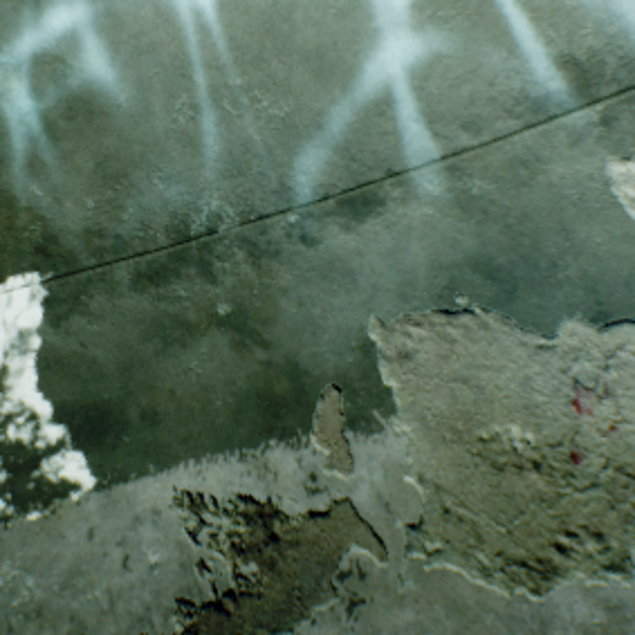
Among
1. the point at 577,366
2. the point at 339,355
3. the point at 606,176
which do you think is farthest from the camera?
the point at 339,355

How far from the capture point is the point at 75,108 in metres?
2.73

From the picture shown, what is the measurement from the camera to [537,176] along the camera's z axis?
2.72 m

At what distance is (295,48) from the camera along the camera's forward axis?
267 centimetres

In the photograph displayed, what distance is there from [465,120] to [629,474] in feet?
4.49

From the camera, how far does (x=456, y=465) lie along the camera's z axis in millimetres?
2985

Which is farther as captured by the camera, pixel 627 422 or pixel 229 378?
pixel 229 378

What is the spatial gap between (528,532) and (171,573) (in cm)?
140

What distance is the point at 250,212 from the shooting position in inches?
116

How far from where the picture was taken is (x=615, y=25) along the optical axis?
96.3 inches

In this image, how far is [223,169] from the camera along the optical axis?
9.50 ft

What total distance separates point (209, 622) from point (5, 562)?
0.88 meters

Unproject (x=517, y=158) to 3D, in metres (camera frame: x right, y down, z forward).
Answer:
(0.71, -0.60, 2.73)

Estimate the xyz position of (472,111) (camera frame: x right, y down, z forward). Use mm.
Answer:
(561, -780, 2714)

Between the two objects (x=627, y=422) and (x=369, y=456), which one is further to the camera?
(x=369, y=456)

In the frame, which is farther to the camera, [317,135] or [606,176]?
[317,135]

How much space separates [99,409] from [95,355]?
0.23 metres

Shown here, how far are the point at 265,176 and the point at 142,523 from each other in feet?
5.06

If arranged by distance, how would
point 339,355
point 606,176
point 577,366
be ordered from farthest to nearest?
point 339,355
point 577,366
point 606,176

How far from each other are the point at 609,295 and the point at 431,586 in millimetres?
1296

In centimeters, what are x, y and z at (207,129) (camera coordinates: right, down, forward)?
(-45, -77, 282)

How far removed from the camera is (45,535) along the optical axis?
3.03 m

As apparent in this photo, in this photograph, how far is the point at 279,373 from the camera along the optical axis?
306 centimetres
